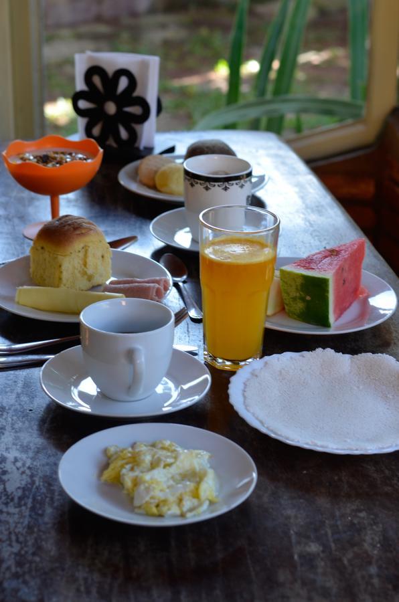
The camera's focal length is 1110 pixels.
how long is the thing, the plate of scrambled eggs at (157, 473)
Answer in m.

about 0.147 metres

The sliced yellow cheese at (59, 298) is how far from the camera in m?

about 1.079 metres

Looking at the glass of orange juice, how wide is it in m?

about 0.064 metres

